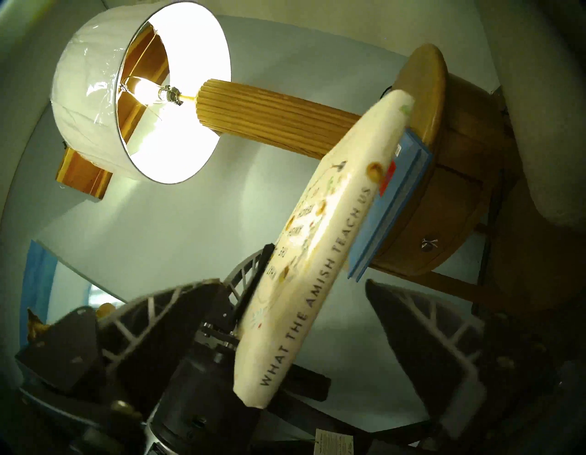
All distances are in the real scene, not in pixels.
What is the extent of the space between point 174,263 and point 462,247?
3.628 ft

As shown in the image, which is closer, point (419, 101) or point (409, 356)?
point (409, 356)

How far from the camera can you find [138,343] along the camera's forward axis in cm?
6.1

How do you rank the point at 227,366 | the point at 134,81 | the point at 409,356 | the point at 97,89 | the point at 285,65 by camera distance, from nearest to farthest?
the point at 409,356 < the point at 227,366 < the point at 97,89 < the point at 134,81 < the point at 285,65

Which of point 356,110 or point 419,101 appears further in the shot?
point 356,110

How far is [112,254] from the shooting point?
809mm

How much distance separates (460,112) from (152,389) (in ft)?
1.298

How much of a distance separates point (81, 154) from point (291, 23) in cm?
115.4

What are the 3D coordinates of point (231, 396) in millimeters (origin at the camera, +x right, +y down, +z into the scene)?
(-35, 104, 121)

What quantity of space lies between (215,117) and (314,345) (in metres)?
0.745

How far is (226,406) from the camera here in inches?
4.66

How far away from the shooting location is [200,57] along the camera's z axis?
0.630m

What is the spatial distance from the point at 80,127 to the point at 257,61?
0.867 metres

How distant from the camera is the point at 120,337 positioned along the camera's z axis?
0.061m

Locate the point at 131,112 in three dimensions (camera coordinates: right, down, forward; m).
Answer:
(-0.727, -0.508, 0.907)

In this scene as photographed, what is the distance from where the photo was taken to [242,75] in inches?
37.81

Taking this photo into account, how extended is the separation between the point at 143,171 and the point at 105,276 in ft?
1.947

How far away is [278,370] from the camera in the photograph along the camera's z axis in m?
0.087

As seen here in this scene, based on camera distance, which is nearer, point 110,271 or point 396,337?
point 396,337

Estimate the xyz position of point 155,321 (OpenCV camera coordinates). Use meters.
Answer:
(-0.045, 0.033, 0.070)

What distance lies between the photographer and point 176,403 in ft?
0.386

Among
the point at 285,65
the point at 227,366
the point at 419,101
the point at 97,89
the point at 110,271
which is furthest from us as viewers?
the point at 285,65

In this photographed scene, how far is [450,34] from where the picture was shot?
74.8cm
